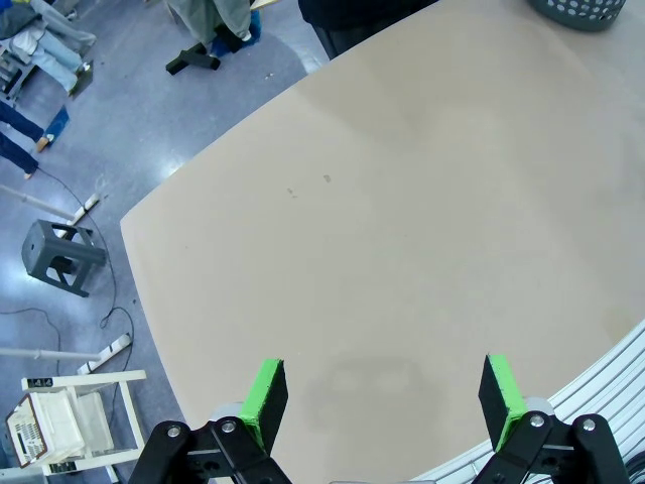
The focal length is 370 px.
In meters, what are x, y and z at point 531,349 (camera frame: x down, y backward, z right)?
(0.119, -0.363, 0.243)

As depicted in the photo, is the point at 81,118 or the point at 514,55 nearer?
the point at 514,55

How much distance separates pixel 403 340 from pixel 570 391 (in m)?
0.22

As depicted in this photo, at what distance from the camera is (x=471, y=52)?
0.47 metres

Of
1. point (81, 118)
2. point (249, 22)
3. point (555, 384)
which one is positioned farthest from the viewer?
point (81, 118)

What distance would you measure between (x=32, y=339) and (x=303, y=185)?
258.5 centimetres

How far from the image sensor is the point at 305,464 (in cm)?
41.2

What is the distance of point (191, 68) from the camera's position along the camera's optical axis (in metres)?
1.94

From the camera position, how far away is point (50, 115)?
2.49 meters

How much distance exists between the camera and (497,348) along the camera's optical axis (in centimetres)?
37.7

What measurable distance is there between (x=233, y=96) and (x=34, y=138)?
6.383ft

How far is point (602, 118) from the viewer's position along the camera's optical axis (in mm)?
387

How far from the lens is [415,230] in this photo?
1.444ft

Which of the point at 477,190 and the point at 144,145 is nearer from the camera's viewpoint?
the point at 477,190

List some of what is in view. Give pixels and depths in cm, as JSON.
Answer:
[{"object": "tan table", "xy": [403, 202], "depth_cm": 45.3}]

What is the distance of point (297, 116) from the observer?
53.5cm

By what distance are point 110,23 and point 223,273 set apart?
137.51 inches

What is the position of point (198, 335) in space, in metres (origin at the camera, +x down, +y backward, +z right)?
(0.130, -0.504, -0.182)
